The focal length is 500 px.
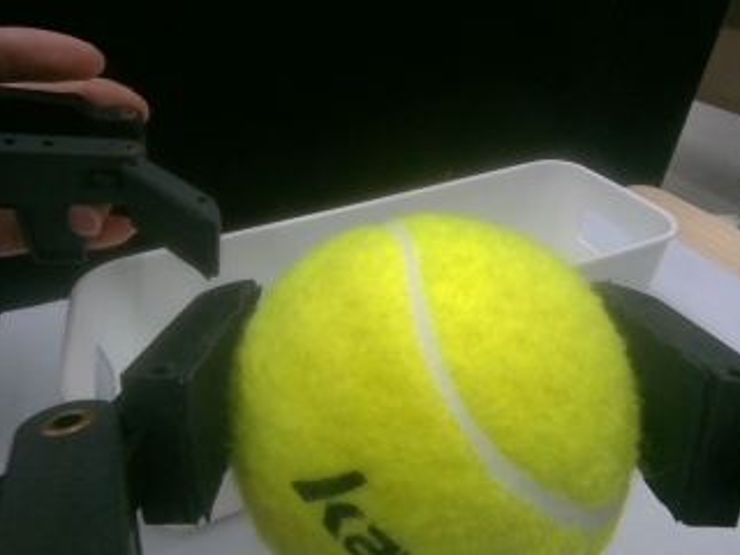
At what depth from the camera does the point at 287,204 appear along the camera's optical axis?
1072mm

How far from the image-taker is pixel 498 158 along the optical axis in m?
1.197

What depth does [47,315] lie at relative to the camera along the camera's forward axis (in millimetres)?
355

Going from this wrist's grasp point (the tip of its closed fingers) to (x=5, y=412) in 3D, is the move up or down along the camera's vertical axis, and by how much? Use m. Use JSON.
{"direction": "down", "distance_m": 0.072}

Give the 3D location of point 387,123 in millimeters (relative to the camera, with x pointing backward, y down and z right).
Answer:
(-1040, -318, 36)

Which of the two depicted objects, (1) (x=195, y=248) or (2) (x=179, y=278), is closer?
(1) (x=195, y=248)

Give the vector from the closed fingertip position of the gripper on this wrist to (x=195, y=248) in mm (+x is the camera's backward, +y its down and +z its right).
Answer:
(-44, -15, -64)

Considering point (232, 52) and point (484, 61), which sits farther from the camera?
point (484, 61)

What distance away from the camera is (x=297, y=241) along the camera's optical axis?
0.264 metres

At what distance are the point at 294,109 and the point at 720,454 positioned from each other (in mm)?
972

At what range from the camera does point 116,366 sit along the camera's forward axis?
0.235 m

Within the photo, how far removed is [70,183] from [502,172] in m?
0.222

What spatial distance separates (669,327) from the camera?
0.078 m

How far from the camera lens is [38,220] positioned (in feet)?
0.550

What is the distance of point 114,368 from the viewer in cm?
23.4

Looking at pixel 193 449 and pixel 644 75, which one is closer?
pixel 193 449

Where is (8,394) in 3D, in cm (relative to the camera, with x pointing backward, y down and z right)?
(-30.1, 7.0, -21.6)

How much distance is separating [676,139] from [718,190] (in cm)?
81.9

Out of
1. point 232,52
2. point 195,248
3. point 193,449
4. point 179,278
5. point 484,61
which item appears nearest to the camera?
point 193,449

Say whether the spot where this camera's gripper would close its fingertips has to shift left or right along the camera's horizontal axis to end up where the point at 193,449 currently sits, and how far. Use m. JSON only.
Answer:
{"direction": "left", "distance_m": 0.033}

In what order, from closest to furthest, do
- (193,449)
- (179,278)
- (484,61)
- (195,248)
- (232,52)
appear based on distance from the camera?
(193,449) → (195,248) → (179,278) → (232,52) → (484,61)

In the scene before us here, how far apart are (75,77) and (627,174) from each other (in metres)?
1.401

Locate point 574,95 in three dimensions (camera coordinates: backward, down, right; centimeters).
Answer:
(-116.0, -42.3, 47.7)

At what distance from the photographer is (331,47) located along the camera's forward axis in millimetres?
912

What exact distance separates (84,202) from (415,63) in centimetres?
93.2

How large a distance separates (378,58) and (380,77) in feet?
0.117

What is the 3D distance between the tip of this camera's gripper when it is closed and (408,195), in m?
0.170
